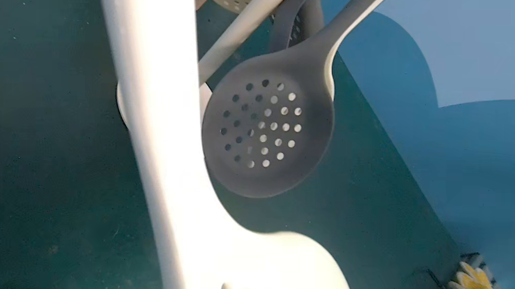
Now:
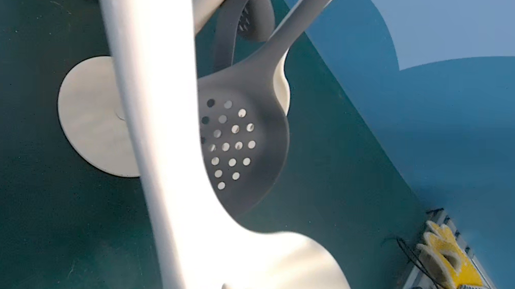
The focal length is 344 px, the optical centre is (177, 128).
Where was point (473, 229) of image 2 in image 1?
[509, 277]
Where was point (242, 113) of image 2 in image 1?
[292, 96]
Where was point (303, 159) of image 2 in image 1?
[335, 177]
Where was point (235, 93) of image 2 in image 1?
[287, 76]
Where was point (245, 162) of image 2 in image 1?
[290, 144]
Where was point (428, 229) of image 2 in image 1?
[462, 270]
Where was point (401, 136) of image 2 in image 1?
[436, 172]
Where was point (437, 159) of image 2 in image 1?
[473, 199]
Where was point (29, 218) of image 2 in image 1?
[84, 180]
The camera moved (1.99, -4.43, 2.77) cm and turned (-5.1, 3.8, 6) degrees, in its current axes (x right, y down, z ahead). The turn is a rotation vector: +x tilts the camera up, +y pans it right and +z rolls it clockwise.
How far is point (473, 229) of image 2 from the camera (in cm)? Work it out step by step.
Same point in image 1: (509, 277)
Lens distortion: small, but non-square pixels can throw off triangulation
Estimated depth ≈ 61.3 cm
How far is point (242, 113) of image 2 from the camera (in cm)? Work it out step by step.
Same point in image 1: (292, 96)
Lens distortion: small
Corrected for the turn = (292, 96) rotated by (5.1, -3.8, -6) degrees = (263, 55)
Disparity in y = 55 - 113 = -58 px
Pixels from centre = 55 - 128 = -73 px
Depth = (focal length × move down - pixels from centre × move ahead) / disparity = (344 × (-4.43) - (-73) × 2.77) / (-58) = (-1523.92 - (-202.21)) / (-58) = -1321.71 / (-58) = 22.8 cm
